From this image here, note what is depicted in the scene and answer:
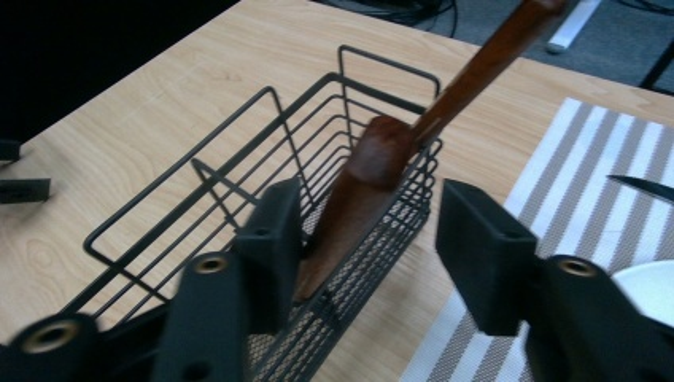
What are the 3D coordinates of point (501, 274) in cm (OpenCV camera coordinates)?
(3.4, 1.7, 7.1)

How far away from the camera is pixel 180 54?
497 millimetres

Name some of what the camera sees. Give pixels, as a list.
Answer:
- basket [263, 159]

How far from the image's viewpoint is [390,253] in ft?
0.812

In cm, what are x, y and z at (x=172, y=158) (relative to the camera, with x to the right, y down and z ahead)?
(-17.8, -3.5, 37.5)

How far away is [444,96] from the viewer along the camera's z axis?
138 millimetres

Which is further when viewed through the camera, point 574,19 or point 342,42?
point 574,19

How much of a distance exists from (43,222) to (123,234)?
0.316 ft

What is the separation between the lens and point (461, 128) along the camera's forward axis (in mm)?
347

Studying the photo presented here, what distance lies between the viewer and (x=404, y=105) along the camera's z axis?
19.3 cm

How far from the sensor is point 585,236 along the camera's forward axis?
0.870 ft

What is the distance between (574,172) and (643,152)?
0.216 ft

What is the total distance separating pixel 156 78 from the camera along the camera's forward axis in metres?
0.469

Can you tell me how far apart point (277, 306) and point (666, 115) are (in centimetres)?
41.8

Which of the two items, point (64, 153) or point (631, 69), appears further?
point (631, 69)

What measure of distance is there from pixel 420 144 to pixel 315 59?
0.326 m

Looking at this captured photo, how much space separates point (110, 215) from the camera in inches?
13.38

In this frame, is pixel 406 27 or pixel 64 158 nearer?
pixel 64 158
